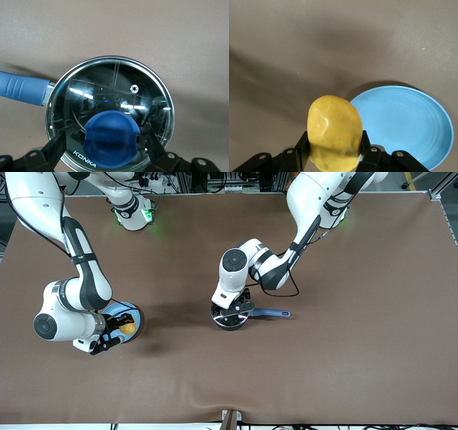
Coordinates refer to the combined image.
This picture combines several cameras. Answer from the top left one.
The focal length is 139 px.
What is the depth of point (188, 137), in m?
0.28
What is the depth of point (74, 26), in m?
0.25
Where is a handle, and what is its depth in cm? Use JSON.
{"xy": [23, 89], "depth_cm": 17.6}
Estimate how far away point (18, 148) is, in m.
0.27
